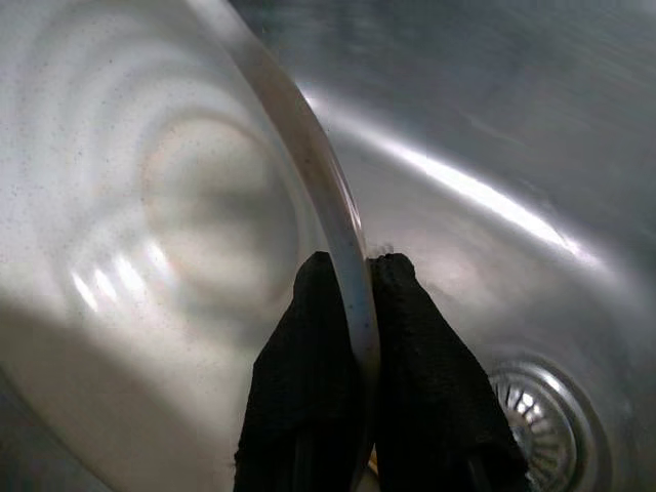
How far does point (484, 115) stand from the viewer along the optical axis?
316 millimetres

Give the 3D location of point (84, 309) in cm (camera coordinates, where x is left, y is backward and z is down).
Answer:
(9.3, -15.5, 2.7)

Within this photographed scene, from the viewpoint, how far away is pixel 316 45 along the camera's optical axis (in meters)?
0.319

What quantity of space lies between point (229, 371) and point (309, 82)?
0.260 metres

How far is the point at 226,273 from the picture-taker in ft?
0.474

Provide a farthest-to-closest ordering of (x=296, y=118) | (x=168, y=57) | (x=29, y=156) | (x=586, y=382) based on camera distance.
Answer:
(x=586, y=382)
(x=29, y=156)
(x=168, y=57)
(x=296, y=118)

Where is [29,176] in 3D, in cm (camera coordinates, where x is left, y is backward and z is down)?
(10.5, -14.2, -2.2)

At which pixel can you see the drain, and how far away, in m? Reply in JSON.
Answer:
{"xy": [543, 420], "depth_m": 0.274}

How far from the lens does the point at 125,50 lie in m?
0.112

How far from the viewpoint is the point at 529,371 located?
282 mm

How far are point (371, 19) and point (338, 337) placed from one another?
0.296 metres

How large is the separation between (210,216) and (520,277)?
0.257 m

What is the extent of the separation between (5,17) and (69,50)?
1.5 cm

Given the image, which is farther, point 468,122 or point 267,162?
point 468,122

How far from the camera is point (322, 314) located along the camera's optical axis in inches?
2.76

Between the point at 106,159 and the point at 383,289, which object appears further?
the point at 106,159

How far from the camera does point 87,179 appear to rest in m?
0.144

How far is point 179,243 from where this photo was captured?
14.8cm
